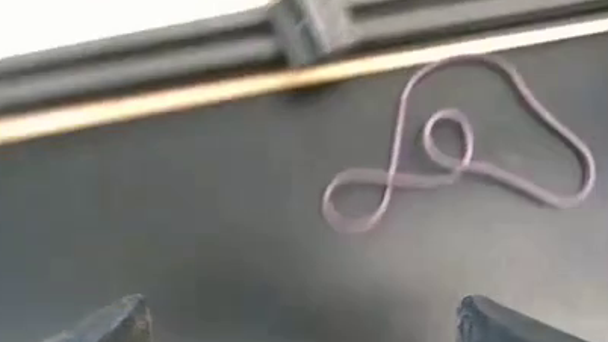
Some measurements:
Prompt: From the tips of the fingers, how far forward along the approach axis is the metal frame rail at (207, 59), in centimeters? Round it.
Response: Roughly 11 centimeters.

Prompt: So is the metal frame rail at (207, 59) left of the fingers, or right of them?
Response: Left.

